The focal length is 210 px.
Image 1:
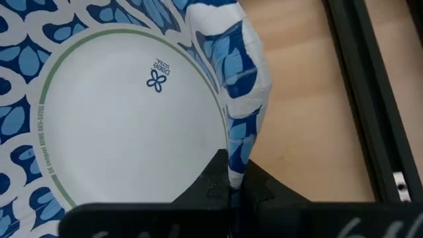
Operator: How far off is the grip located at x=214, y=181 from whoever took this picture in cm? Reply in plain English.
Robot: 7.1 cm from the camera.
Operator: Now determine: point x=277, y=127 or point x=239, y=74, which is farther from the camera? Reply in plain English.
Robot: The more distant is point x=277, y=127.
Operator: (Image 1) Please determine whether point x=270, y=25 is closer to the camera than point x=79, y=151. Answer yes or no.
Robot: No.
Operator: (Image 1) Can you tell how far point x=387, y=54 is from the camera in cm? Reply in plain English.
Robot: Looks like 16.0 cm.
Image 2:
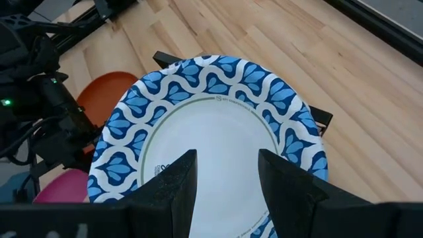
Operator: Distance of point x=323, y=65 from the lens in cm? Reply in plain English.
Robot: Maybe 37.6 cm.
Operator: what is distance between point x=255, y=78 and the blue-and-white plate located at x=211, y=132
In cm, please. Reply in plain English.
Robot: The distance is about 6.9 cm.
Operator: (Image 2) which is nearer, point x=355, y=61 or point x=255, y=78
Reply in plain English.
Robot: Closer: point x=255, y=78
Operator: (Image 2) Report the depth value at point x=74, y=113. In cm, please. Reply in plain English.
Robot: It's about 30.6 cm away.
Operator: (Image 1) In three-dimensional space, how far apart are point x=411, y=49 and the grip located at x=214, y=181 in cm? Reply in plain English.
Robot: Roughly 18.4 cm in a straight line.
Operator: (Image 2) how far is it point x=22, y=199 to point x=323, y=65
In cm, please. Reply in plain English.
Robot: approx 65.1 cm
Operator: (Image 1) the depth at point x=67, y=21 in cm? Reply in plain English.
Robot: Roughly 13.7 cm.
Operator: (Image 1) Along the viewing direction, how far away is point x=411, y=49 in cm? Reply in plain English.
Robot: It's 15.6 cm away.
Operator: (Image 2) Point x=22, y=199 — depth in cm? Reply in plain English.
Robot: Somewhere near 44.7 cm.
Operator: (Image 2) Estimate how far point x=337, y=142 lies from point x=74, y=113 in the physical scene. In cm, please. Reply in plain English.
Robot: Close to 39.0 cm.
